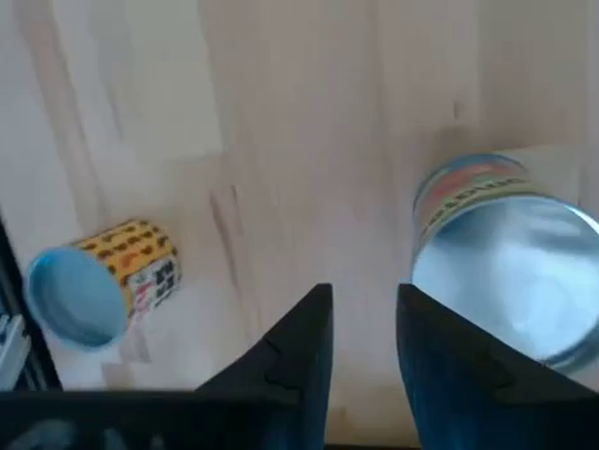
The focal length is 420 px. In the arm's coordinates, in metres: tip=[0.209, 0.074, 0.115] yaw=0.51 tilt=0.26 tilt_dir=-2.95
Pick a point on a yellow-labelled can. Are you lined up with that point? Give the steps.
Yellow-labelled can: pixel (111, 283)
Where the gripper would land: (402, 201)
Gap right in the picture ≈ -0.147 m
Gap up in the picture ≈ -0.042 m
Picture right, in the arm's axes = (cos(yaw), sin(yaw)) = (cos(0.51), sin(0.51)) = (0.873, 0.488)
Picture up, in the arm's axes = (-sin(yaw), cos(yaw)) = (-0.488, 0.873)
Move = gap right × picture right + gap up × picture up = -0.147 × (0.873, 0.488) + (-0.042) × (-0.488, 0.873) = (-0.108, -0.108) m
Target = tip + move = (0.209, 0.074) + (-0.108, -0.108) = (0.101, -0.034) m
Distance to move = √((-0.108)² + (-0.108)²) = 0.153 m
Lined up (within 0.02 m)? 0.153 ≥ 0.02, so no
